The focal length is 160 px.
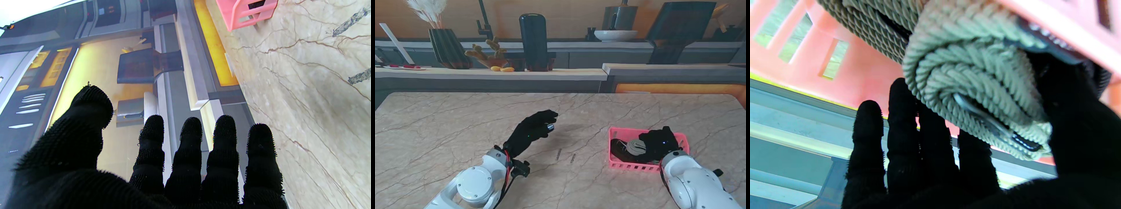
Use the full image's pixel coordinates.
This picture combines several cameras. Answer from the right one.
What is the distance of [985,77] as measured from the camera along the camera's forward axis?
0.209ft

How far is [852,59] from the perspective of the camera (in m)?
0.132

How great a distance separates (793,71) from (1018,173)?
51.9 centimetres

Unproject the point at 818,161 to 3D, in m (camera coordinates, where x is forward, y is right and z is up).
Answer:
(0.339, -0.253, -0.123)

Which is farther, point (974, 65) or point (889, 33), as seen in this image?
point (889, 33)

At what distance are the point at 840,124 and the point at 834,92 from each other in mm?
287

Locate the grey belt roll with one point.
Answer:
(976, 98)

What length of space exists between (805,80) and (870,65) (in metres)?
0.048

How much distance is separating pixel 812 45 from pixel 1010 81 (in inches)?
5.51

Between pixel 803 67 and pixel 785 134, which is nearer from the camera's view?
pixel 803 67

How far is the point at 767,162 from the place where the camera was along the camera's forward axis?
0.317 metres

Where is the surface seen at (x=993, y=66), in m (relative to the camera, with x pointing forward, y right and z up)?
(0.061, 0.022, 0.015)

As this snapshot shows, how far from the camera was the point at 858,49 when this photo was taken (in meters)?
0.133

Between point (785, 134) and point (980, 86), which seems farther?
point (785, 134)

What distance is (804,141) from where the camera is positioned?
0.343 meters

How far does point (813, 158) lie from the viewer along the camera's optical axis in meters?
0.339

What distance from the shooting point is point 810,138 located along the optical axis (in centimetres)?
34.7

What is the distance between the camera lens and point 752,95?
33.7 centimetres
